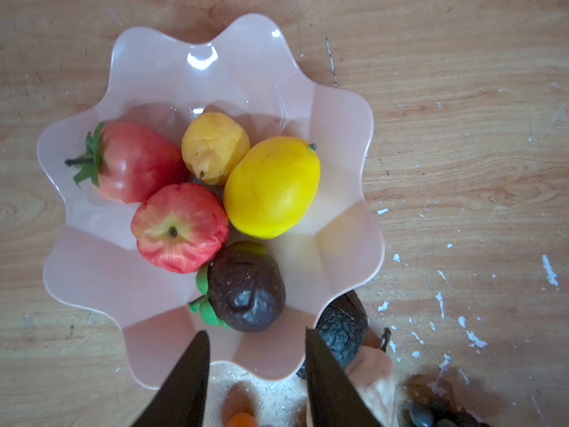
Would the red fruit at [179, 224] be on the left or right hand side of a person looking over the camera's shoulder? Return JSON.
Answer: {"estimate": "left"}
Pulling a string tight with the red fruit at [179, 224] as the anchor and the lemon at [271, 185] as the far end, which way does it stretch in the image, right or left? Return JSON.
Answer: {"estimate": "right"}
